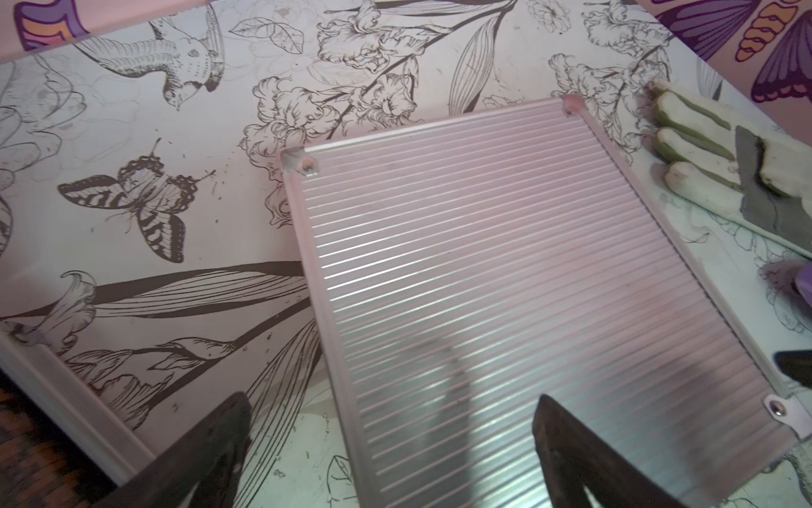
1. Would the hand remain short of the work glove seen at (711, 167) following a 10 centimeters forward move along its axis?
Yep
2. The work glove seen at (711, 167) sideways from the fingers: how far?
Right by 31.2 centimeters
